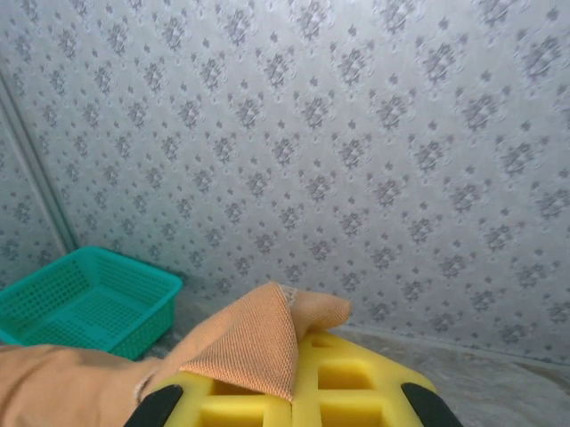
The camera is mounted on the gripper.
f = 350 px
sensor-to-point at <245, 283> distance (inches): 30.3
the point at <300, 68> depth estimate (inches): 20.5
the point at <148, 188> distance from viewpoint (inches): 28.9
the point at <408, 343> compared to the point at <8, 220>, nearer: point at <408, 343>
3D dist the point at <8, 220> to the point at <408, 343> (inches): 34.7
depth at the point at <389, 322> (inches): 27.1
